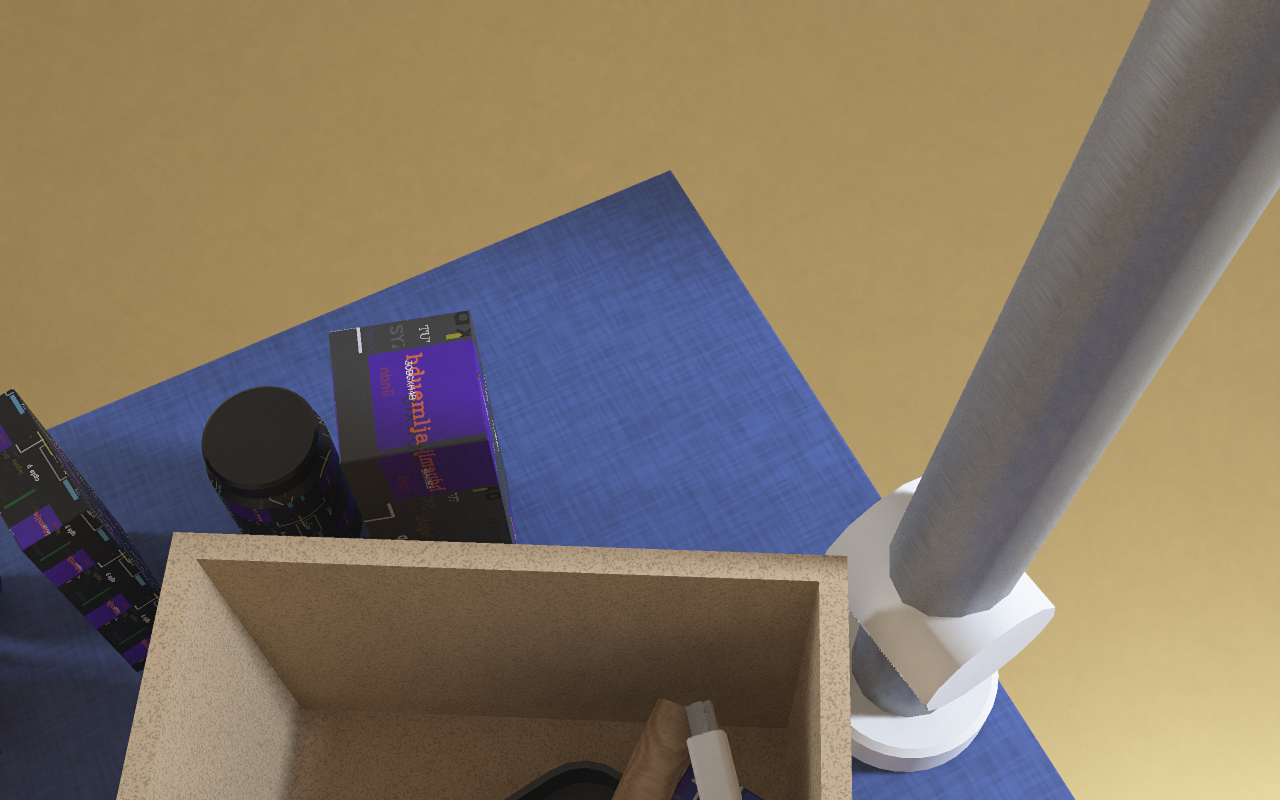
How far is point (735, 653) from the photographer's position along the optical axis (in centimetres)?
74.6

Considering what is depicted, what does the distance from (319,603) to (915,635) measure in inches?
10.99

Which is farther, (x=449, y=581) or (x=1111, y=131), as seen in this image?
(x=449, y=581)

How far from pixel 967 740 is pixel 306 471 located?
38.4 centimetres

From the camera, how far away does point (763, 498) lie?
922mm

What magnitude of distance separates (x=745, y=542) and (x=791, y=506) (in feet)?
0.122

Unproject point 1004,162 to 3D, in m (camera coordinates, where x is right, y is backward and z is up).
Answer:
(0.505, -2.102, 0.329)

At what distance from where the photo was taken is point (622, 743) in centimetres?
84.8

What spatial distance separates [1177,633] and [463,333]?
1276 mm

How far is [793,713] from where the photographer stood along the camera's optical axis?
0.800m

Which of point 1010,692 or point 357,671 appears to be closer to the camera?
point 357,671

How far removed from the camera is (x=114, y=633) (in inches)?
32.62

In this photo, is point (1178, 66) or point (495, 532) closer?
point (1178, 66)

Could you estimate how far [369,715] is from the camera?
2.816 ft

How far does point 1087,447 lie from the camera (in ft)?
1.878

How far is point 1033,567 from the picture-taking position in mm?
1810

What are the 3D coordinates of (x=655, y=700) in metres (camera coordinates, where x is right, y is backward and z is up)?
(0.008, -0.817, -0.162)
